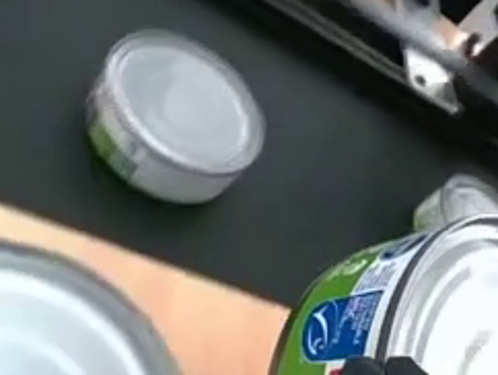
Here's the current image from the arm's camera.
Determine the physical width of the tin located at x=178, y=126.
0.082 m.
Camera-to-tin located at x=178, y=126 range?
0.322 m.
